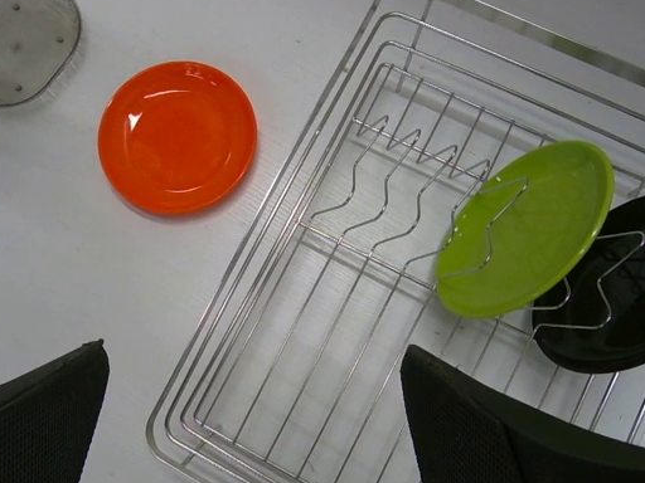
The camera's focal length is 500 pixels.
Counting pixel columns from the left edge, does the black plate at pixel (639,333) come before the middle column?
(A) yes (B) no
-> B
Is a rightward sweep from the image centre the one that risks meeting the orange plate at pixel (176,142)?
(A) no (B) yes
-> A
